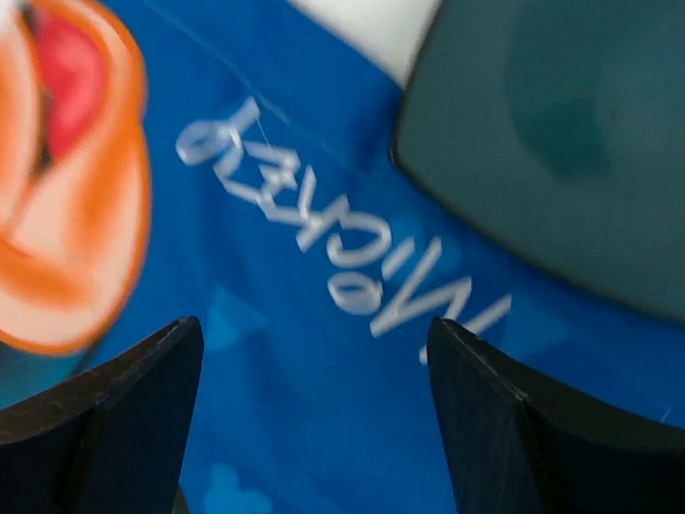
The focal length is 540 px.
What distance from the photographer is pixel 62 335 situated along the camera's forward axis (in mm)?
279

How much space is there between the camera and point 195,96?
26.9 centimetres

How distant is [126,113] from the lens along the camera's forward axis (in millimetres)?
273

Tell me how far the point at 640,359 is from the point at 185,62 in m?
0.263

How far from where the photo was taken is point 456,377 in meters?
0.119

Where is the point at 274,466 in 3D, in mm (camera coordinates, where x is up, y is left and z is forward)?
(-106, 34, 271)

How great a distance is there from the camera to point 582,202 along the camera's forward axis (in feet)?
0.837

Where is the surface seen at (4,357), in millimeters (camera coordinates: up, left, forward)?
(-54, 184, 281)

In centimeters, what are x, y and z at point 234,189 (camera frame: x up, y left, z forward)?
(3.4, 5.4, 26.9)

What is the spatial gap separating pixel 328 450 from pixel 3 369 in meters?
0.181

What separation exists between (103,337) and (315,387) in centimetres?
11.5

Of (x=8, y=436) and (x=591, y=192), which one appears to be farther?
(x=591, y=192)

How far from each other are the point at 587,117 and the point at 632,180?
3.5 centimetres

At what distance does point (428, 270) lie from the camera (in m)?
0.263

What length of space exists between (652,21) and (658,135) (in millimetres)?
52

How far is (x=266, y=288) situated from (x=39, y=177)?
0.450 ft

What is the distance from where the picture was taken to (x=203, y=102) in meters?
0.269

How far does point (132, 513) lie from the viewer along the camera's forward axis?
94mm

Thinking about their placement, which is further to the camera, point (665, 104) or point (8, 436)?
point (665, 104)

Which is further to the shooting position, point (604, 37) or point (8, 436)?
point (604, 37)

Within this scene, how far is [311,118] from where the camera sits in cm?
26.5
